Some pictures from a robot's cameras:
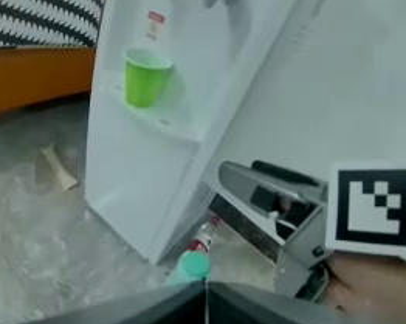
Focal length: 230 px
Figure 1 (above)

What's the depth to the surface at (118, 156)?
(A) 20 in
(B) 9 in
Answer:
A
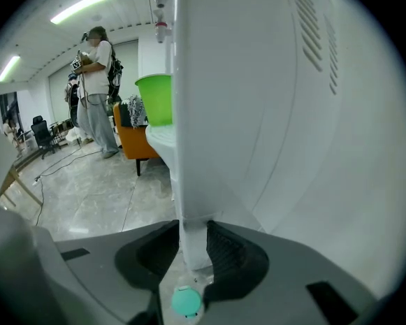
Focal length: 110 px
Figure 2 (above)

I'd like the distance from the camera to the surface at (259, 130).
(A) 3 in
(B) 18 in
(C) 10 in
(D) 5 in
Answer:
A
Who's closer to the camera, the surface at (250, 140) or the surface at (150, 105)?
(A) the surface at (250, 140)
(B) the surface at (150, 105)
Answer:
A
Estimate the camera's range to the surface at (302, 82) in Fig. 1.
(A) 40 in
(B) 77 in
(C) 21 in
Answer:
C
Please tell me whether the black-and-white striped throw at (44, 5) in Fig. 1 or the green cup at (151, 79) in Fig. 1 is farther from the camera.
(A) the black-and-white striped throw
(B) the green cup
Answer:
A
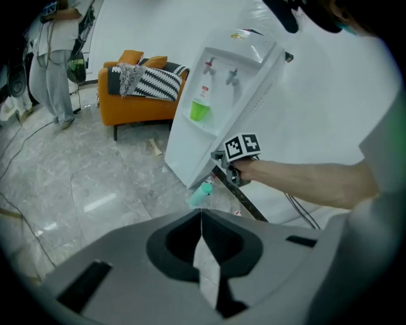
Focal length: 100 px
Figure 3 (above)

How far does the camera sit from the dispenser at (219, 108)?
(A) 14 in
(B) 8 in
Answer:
A
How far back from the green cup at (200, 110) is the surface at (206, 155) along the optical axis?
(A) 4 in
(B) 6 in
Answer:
A
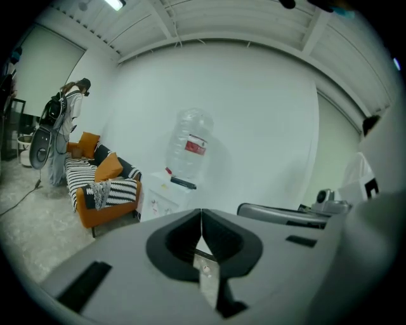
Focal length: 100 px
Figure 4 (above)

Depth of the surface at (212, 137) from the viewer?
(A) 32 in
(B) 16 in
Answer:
A
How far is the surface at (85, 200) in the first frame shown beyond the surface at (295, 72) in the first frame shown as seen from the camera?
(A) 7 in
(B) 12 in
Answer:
A
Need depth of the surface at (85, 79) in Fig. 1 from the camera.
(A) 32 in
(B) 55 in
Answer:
A
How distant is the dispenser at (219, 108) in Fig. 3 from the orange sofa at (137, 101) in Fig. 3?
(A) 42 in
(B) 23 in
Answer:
B
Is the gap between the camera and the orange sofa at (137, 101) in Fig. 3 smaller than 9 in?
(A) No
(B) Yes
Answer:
A
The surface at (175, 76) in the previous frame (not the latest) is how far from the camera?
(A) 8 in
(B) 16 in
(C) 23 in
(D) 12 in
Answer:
C
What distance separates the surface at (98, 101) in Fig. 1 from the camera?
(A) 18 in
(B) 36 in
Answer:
A
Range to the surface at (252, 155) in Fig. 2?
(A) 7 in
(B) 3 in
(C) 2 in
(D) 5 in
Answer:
B
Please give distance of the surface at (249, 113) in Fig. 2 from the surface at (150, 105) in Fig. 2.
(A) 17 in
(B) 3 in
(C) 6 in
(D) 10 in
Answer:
C
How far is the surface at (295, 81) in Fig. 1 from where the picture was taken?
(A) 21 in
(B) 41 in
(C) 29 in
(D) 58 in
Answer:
A
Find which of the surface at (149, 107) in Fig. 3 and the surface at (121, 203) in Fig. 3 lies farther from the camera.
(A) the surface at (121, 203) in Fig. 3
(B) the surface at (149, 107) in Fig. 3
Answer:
B
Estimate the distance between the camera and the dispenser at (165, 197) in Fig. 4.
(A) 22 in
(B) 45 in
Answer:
A
